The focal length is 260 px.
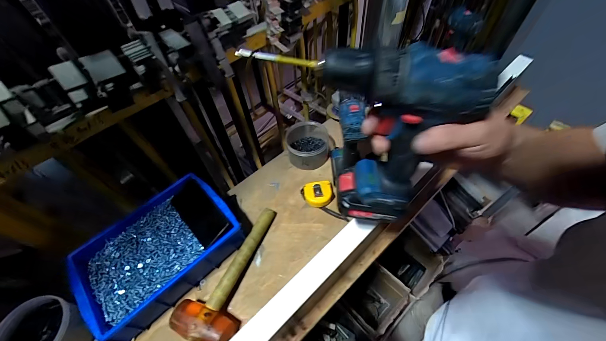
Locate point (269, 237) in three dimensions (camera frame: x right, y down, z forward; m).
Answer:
(-0.078, 0.155, 0.595)

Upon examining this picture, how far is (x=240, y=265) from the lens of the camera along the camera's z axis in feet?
1.731

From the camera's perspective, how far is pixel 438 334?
377 millimetres

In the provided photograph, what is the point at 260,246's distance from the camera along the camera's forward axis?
1.915 feet

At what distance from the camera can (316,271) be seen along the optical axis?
412 millimetres

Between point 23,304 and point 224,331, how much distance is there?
1.183ft

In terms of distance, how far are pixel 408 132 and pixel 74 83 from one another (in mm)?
506

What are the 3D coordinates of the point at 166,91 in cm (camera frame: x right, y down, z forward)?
(-31.3, -18.0, 59.1)

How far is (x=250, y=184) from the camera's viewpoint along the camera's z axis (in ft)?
2.252

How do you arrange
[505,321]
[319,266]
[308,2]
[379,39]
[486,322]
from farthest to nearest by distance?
1. [379,39]
2. [308,2]
3. [319,266]
4. [486,322]
5. [505,321]

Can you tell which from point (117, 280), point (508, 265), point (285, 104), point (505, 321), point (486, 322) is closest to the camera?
point (505, 321)

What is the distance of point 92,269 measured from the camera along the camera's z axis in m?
0.519

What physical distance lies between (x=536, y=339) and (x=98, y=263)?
687mm

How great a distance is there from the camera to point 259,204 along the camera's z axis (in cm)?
64.8

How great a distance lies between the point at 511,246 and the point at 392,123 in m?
1.619

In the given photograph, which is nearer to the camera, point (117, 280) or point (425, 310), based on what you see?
point (117, 280)

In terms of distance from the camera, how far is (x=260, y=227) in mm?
579

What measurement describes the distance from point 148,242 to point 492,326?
1.960 ft

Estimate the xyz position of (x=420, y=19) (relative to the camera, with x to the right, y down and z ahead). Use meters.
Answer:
(0.506, -0.647, 1.108)

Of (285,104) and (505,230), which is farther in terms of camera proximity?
(285,104)

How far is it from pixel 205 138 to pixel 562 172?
0.806 m

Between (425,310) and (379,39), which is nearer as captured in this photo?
(379,39)

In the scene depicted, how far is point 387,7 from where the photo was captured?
739mm
